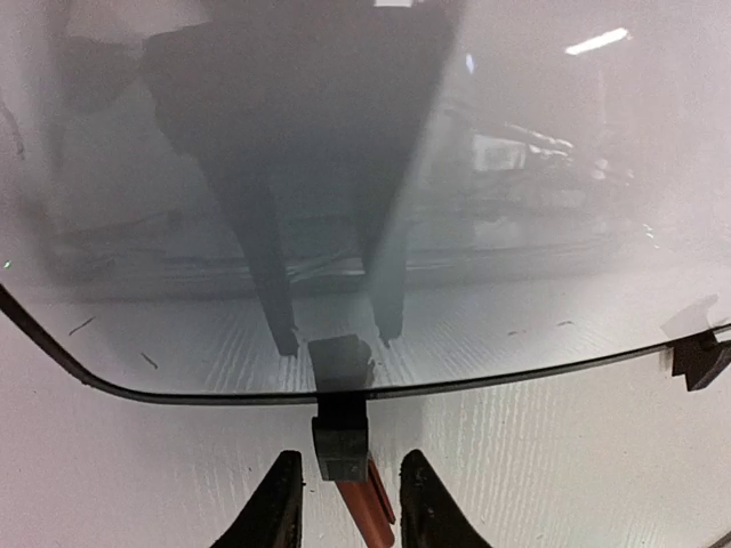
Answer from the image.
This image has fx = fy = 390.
is the spot at column 400, row 393 behind the spot at column 609, row 389 depth-wise Answer: No
Say whether the spot at column 287, row 104 sits closer to the lens than the spot at column 182, row 444 does. Answer: Yes
Please report the distance between the lens and the spot at column 234, row 513. Answer: I'd say 11.9 cm.
